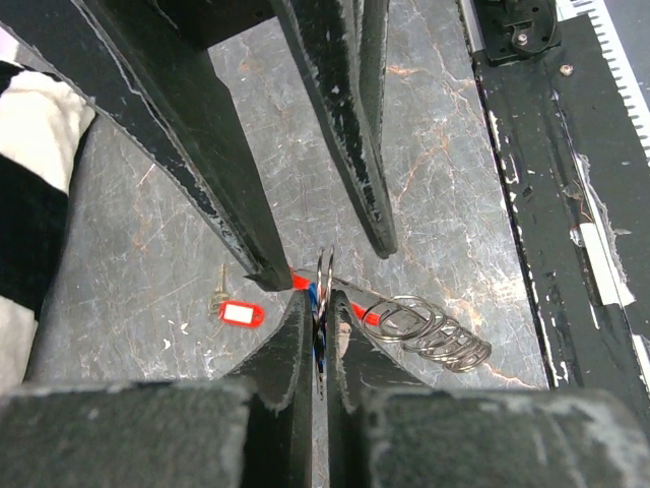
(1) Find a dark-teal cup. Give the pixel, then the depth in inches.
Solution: not found
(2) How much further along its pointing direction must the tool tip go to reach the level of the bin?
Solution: bin not found
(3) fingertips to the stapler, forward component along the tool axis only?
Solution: not found
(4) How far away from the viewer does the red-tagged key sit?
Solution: approx. 17.1 inches
